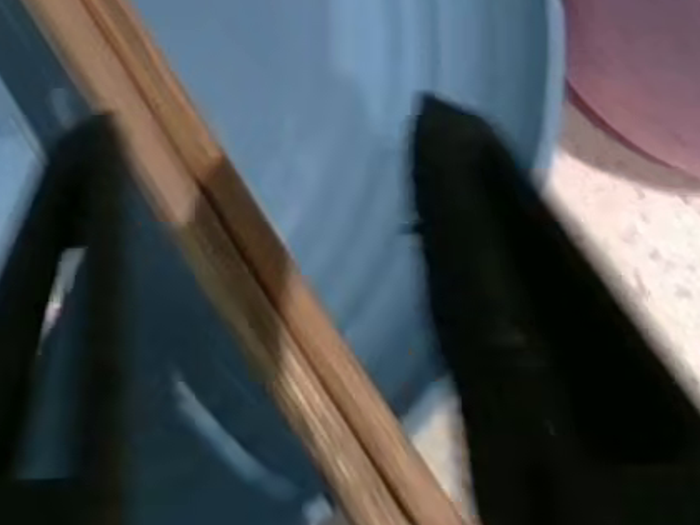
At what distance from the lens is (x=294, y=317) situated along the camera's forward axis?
0.16 m

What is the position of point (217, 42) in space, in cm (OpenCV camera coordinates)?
(-2.5, -4.0, 19.3)

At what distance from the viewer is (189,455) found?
0.17 m

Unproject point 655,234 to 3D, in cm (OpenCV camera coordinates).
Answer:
(6.0, -0.6, 22.9)

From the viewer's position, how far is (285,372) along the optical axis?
15.7 cm

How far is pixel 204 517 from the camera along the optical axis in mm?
164

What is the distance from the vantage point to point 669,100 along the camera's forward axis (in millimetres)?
200

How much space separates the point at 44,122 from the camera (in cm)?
17.5

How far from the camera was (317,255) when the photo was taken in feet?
0.62

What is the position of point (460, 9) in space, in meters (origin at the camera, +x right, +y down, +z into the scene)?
(0.019, -0.046, 0.196)

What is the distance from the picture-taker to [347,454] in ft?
0.52

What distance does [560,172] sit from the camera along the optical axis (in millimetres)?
222
